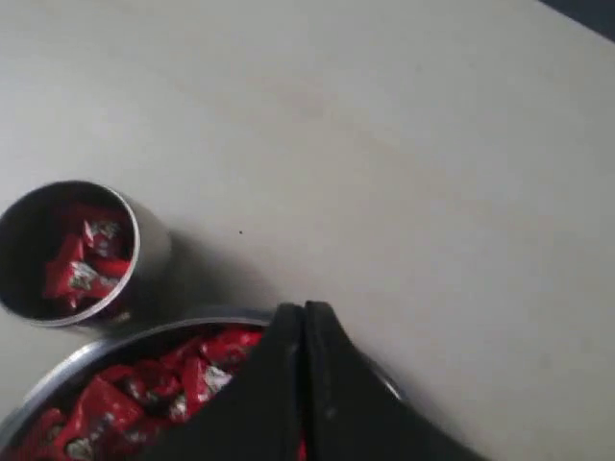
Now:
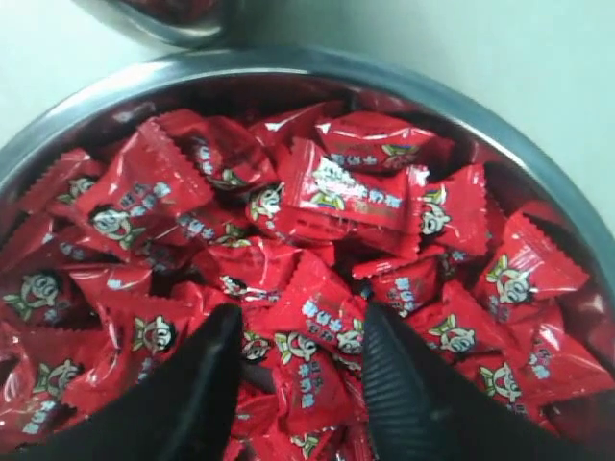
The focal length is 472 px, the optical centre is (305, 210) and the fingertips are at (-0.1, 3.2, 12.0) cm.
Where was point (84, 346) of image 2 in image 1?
out of view
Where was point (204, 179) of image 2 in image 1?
[135, 402]
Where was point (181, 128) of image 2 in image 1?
[116, 376]
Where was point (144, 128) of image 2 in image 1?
[92, 382]
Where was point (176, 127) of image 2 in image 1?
[113, 376]
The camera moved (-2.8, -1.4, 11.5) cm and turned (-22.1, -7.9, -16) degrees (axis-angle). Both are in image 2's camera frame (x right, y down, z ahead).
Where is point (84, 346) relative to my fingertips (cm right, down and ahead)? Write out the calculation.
Same point in image 1: out of view, so can't triangulate
Depth ≈ 16.3 cm
Right of the camera = (x - centre x) · depth / focal length = (84 - 305) · 16.3 / 472 = -7.6 cm
Down from the camera = (y - centre y) · depth / focal length = (346 - 210) · 16.3 / 472 = 4.7 cm
From the fingertips = (right, down, depth) - fingertips = (-7.6, 4.7, 16.3) - (-0.1, 3.2, 12.0) = (-7.5, 1.5, 4.3) cm
If I closed now, would that point be between the fingertips? no
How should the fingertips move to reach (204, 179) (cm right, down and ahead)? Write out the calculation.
Same point in image 1: (135, 402)
Lens distortion: small, but the point shifts too little to triangulate reliably
Depth ≈ 15.0 cm
Right of the camera = (x - centre x) · depth / focal length = (204 - 305) · 15.0 / 472 = -3.2 cm
Down from the camera = (y - centre y) · depth / focal length = (179 - 210) · 15.0 / 472 = -1.0 cm
From the fingertips = (right, down, depth) - fingertips = (-3.2, -1.0, 15.0) - (-0.1, 3.2, 12.0) = (-3.1, -4.2, 3.0) cm
If I closed now, would that point be between the fingertips? no
